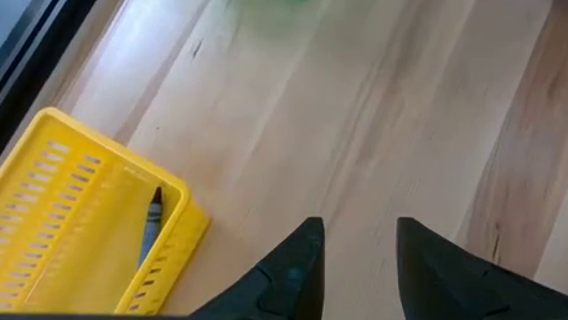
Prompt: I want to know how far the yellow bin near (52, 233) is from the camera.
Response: ~10.8 inches

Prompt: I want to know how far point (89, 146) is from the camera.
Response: ~10.4 inches

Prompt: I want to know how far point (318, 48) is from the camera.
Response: ~10.6 inches

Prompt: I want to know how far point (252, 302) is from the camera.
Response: ~2.4 inches

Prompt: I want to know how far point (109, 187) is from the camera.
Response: ~11.2 inches

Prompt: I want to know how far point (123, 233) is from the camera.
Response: ~10.8 inches

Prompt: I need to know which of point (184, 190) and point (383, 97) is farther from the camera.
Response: point (383, 97)

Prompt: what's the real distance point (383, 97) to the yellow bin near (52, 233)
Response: ~9.1 inches

